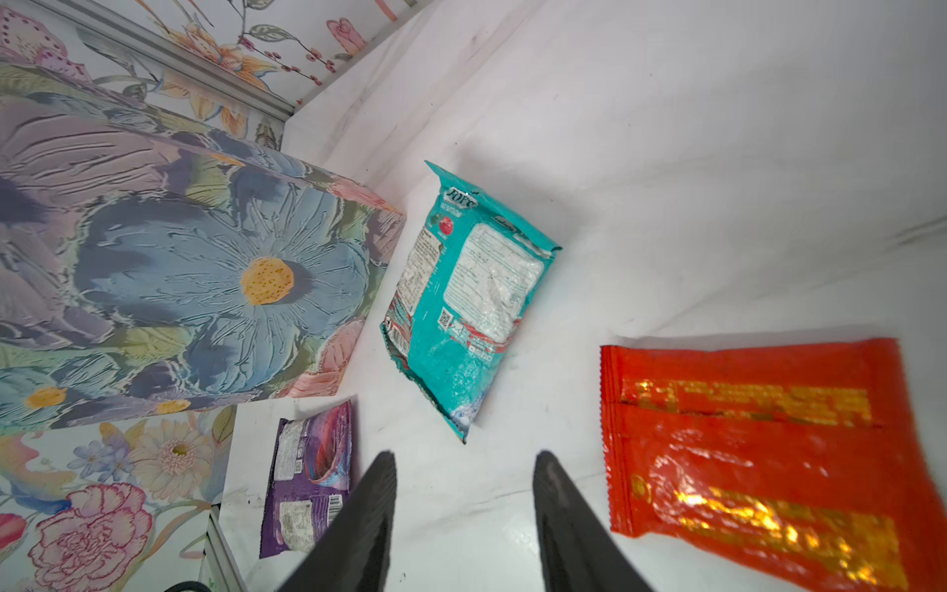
Splitting the image with a vertical line between the teal pouch at (481, 257) and the orange-red packet at (764, 459), is the orange-red packet at (764, 459) in the right or left part? right
Nudging the purple pouch at (307, 492) sideways with fingers on its right side in the camera's view: toward the gripper or away from the gripper? away from the gripper
If the photo is trimmed a little at a time from the bottom, which of the teal pouch at (481, 257) or the purple pouch at (307, 492) gets cut off first? the purple pouch
To touch the orange-red packet at (764, 459), would the camera have to travel farther than the teal pouch at (481, 257) is from it? no
An arm moving in from the image's left side grabs the first object it reaches horizontally. Which is it, the teal pouch at (481, 257) or the orange-red packet at (764, 459)? the teal pouch
After exchanging the positions of the purple pouch at (307, 492) and the teal pouch at (481, 257), would the camera see the teal pouch at (481, 257) as the more distant of the two? yes
